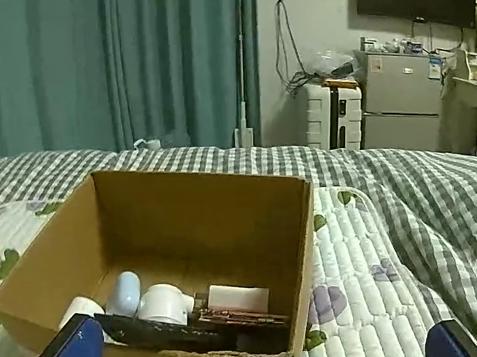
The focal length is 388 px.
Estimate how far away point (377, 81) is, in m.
1.76
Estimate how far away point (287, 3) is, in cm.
199.8
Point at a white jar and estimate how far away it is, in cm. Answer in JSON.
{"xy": [164, 302], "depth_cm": 31.6}
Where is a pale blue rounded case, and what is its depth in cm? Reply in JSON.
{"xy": [126, 294], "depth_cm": 32.6}
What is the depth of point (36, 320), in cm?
27.4
